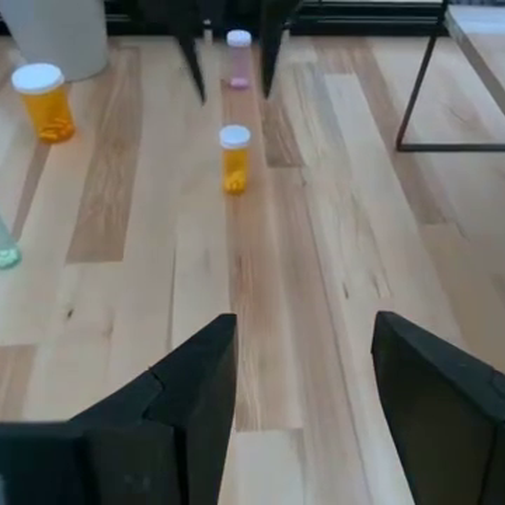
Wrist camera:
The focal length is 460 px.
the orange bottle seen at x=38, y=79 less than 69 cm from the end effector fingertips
yes
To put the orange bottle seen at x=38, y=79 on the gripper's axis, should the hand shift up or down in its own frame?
up
